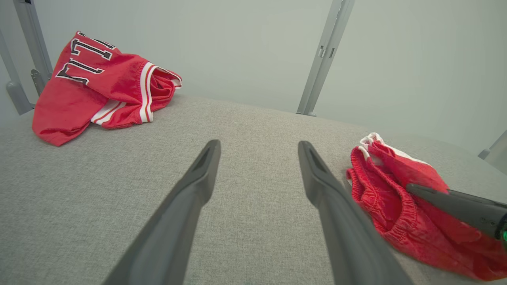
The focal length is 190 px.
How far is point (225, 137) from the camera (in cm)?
31.9
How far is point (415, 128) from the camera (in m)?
0.866
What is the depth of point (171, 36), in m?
0.653
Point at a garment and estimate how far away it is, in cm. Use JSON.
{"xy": [108, 88], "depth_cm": 29.0}
